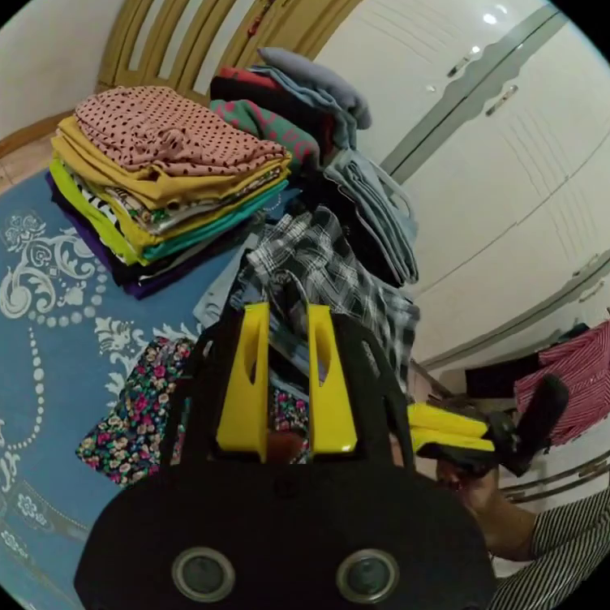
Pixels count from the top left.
When point 355,234 and point 189,215 are compared by distance to the camera, the closer is point 189,215.
In camera coordinates, point 331,157 has a depth of 45.1 inches.
Straight-line distance, point 189,215 to point 355,234: 28.5 inches.
Comparing how far point 392,148 and point 182,252 are from the camera, the farther is point 392,148.
The distance between the lens and point 451,221 is 56.4 inches.
Between point 392,148 and point 182,252, the distance is 57.9 inches.
The scene depth at point 179,161 is 12.9 inches.
